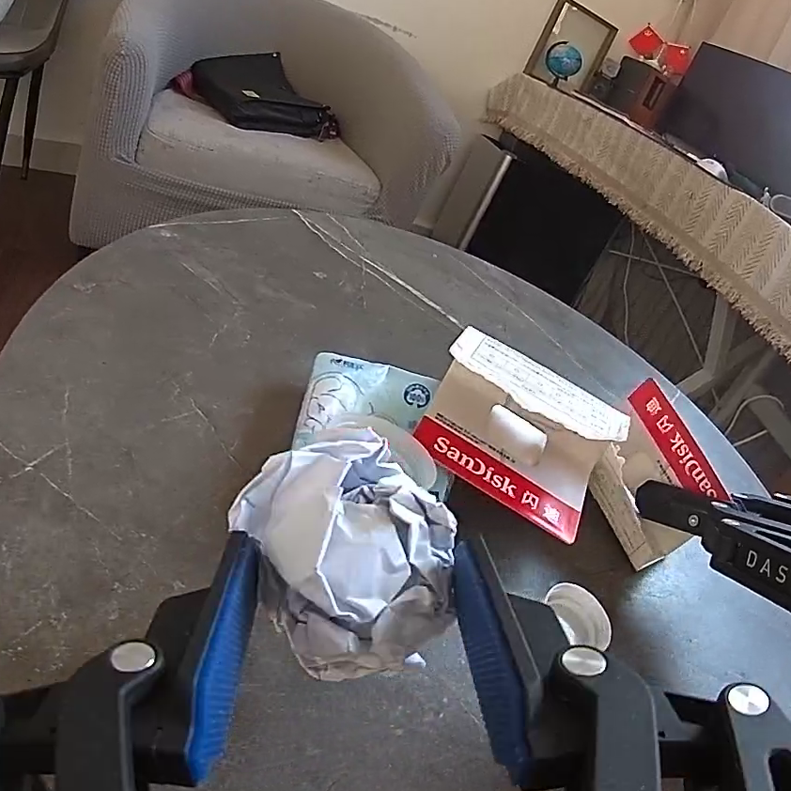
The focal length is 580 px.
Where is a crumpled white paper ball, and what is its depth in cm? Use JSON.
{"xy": [351, 542], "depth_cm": 11.1}
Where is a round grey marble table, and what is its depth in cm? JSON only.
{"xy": [173, 364], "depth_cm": 22.3}
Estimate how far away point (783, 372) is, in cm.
95.5
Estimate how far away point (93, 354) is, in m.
0.209
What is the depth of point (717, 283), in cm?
87.9
